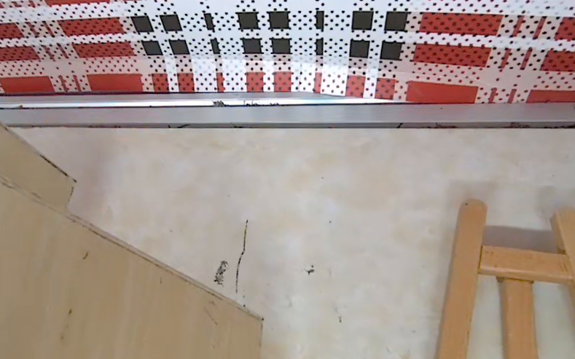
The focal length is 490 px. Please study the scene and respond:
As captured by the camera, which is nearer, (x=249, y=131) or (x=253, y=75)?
(x=249, y=131)

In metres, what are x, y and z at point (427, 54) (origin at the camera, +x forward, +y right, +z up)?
(0.504, 0.134, 0.114)

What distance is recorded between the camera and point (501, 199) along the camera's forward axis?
45.8cm

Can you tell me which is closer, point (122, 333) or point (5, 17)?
point (122, 333)

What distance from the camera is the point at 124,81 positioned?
562mm

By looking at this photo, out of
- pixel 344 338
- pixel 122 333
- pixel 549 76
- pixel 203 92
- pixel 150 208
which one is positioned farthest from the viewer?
pixel 203 92

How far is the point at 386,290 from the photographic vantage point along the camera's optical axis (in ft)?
1.386

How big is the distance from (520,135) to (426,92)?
0.098 metres

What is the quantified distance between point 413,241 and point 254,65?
244 millimetres

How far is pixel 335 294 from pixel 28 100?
16.32 inches

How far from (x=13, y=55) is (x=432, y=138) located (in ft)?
1.527

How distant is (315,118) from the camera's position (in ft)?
1.720

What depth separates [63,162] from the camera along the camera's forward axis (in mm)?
496

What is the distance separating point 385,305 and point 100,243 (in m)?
0.259

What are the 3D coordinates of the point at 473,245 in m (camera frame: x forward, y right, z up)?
(0.404, 0.143, -0.049)

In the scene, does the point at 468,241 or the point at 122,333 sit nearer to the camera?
the point at 122,333

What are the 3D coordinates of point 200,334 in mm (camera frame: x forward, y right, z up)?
(292, -54, -88)

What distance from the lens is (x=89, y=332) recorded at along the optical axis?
218mm

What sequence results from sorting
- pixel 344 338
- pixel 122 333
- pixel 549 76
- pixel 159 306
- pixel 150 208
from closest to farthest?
pixel 122 333
pixel 159 306
pixel 344 338
pixel 150 208
pixel 549 76

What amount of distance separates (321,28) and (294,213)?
17.4 centimetres

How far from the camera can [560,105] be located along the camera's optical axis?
52.3cm

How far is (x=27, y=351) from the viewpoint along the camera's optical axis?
188 millimetres

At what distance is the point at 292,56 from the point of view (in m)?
0.529
